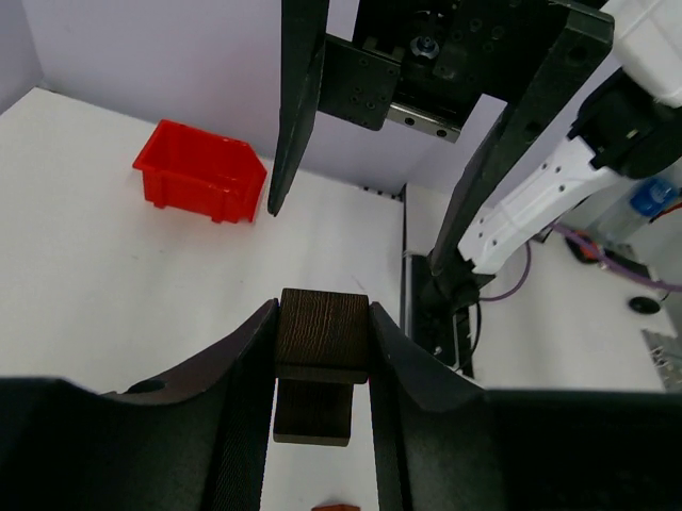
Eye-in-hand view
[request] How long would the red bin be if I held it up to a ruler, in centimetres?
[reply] 18.8 centimeters
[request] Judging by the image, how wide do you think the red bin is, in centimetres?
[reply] 12.9 centimeters
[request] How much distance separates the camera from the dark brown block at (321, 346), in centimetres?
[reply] 13.0 centimeters
